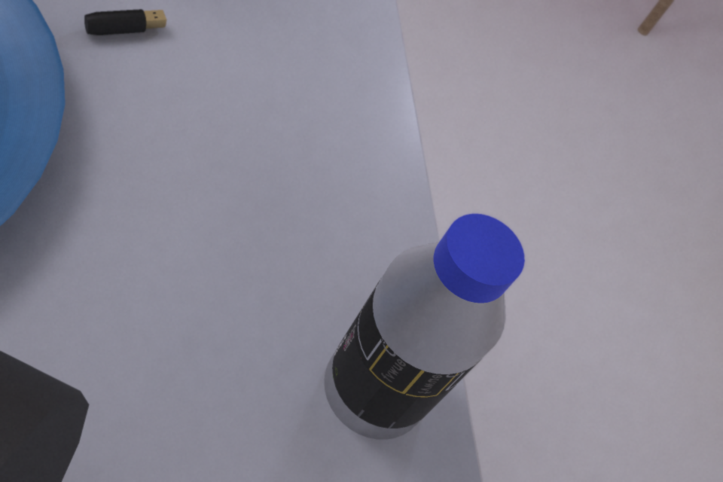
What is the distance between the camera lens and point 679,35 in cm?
200.4

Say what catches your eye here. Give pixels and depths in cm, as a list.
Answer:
- bottle (424, 327): 30.0 cm

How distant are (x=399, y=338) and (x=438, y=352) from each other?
1.6 centimetres

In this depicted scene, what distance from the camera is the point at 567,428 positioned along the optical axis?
1.299 metres

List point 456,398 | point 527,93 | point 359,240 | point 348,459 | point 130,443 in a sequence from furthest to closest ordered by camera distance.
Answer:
point 527,93 > point 359,240 > point 456,398 > point 348,459 > point 130,443

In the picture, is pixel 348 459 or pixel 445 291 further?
pixel 348 459

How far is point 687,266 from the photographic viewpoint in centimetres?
157.8

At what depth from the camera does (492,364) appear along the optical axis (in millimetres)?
1322

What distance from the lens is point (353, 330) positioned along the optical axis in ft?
1.134

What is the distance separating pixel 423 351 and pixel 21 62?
256 millimetres

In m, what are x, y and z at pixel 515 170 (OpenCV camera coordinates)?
(0.300, -0.137, 1.579)

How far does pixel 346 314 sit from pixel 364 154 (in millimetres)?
106

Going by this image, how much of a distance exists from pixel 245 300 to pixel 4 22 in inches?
7.54

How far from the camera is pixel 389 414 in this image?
1.149 ft

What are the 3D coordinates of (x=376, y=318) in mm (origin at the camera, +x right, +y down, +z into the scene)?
(6, 30, 317)

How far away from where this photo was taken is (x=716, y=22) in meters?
2.087

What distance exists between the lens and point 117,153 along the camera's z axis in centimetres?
41.8

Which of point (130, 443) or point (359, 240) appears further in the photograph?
point (359, 240)
